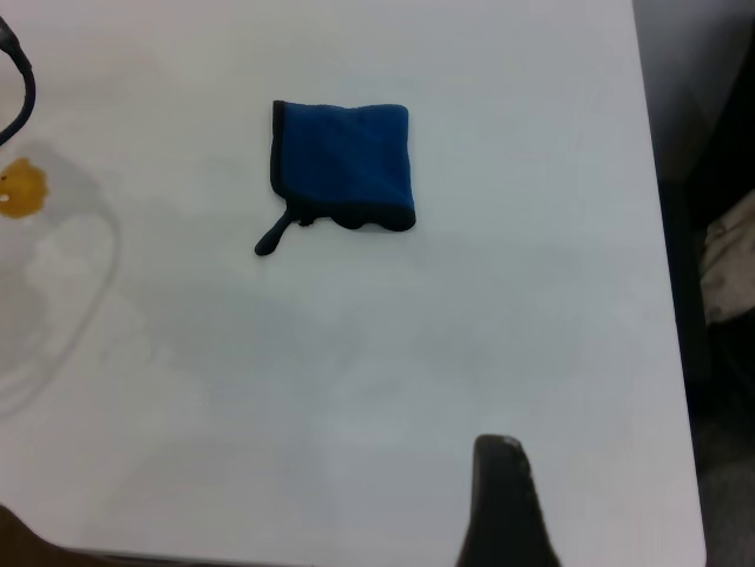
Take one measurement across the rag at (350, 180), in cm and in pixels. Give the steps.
Real size ≈ 11.1 cm
Opposite edges: (270, 178), (409, 182)
Apparent size = √((409 − 270)² + (182 − 178)²) = 139 px
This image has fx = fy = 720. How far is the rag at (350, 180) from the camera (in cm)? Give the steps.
Depth = focal length × real size / apparent size = 720 × 11.1 / 139 = 57.5 cm
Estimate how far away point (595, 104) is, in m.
0.622
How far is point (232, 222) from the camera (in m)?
0.555
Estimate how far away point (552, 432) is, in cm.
49.3
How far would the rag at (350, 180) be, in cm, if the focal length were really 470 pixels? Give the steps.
Depth = focal length × real size / apparent size = 470 × 11.1 / 139 = 37.5 cm
